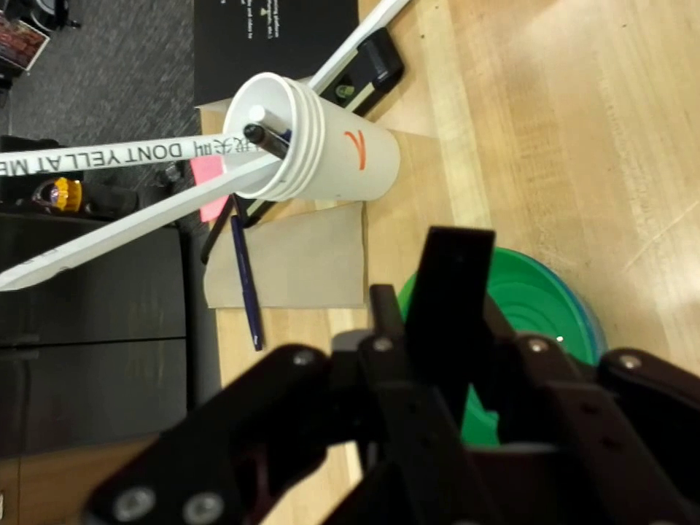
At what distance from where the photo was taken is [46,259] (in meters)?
0.261

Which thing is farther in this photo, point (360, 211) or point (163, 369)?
point (163, 369)

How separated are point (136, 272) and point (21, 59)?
353.6cm

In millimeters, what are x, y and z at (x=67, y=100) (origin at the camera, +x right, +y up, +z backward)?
(-2361, 1351, -4402)

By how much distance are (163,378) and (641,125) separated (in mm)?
2633

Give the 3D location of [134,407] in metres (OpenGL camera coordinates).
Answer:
(-1.006, -0.676, -2.469)

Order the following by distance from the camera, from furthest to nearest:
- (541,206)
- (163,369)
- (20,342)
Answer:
(163,369) > (20,342) > (541,206)

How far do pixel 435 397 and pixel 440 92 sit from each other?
31.9cm

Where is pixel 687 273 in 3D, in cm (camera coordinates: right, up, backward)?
(16.5, -0.5, -26.7)

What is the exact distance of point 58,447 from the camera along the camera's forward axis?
2.192 m

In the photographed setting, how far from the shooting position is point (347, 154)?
1.160ft

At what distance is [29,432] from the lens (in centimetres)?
211.8

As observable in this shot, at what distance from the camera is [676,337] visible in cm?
26.9

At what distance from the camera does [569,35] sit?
31.5 centimetres

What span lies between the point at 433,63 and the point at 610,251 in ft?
0.602

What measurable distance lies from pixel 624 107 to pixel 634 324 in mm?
116

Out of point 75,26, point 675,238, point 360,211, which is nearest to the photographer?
point 675,238

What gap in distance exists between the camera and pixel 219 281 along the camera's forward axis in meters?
0.564

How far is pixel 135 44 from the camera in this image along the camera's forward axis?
135.01 inches

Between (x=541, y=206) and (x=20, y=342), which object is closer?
(x=541, y=206)

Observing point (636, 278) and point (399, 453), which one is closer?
point (399, 453)

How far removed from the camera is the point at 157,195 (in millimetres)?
2946

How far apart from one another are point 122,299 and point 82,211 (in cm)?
51.4
